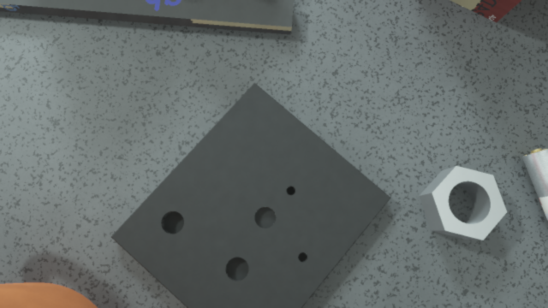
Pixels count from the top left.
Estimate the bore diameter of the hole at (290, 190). 5 millimeters
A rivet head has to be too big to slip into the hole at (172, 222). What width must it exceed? 11 millimeters
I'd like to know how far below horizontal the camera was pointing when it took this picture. 79°
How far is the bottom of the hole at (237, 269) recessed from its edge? 4 millimeters
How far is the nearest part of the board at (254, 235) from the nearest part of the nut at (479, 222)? 17 millimeters
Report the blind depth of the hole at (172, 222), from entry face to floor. 6 millimeters
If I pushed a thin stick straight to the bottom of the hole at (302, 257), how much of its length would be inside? 4 millimeters
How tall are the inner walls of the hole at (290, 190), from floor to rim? 5 millimeters
